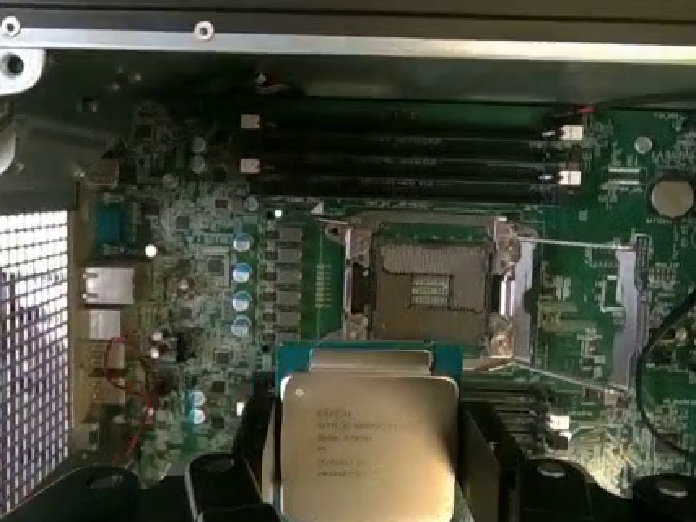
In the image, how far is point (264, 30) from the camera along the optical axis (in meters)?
0.16

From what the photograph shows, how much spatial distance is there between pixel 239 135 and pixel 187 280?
3.02 inches

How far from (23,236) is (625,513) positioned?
222mm

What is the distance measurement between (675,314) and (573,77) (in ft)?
0.42

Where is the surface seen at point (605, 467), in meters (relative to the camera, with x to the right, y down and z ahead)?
(0.130, 0.105, 0.333)

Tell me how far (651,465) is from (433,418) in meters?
0.24

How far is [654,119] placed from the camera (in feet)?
1.03

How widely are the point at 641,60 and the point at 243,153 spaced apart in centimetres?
19.0

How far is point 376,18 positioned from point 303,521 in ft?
0.40

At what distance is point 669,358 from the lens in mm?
322

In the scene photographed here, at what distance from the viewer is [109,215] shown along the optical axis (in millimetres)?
312

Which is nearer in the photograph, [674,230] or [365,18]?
[365,18]

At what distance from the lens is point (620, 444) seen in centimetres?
33.2

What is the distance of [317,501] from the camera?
14.3 cm

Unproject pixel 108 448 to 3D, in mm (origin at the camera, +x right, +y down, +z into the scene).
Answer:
(-118, 92, 312)

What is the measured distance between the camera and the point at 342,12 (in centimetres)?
15.9

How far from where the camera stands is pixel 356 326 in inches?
12.53

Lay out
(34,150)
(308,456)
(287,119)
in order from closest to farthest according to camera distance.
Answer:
(308,456) → (34,150) → (287,119)

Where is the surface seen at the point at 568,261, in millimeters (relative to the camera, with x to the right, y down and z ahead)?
(109, 0, 322)

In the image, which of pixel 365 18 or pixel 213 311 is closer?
pixel 365 18

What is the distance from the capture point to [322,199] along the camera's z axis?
1.040 ft

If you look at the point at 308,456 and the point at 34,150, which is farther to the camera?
the point at 34,150

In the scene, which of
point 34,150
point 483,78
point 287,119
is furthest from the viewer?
point 287,119
